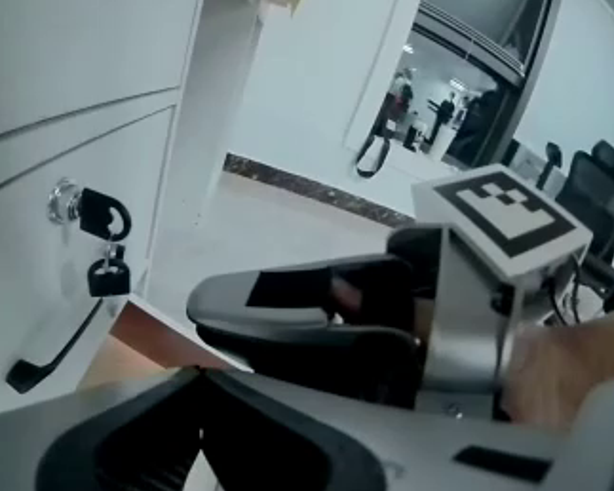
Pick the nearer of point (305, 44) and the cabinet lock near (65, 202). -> the cabinet lock near (65, 202)
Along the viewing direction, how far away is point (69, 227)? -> 0.097 metres
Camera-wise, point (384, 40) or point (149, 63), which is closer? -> point (149, 63)
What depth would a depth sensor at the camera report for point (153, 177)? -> 0.205 metres
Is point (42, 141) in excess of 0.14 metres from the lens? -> no
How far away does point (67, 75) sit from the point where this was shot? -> 0.063 metres
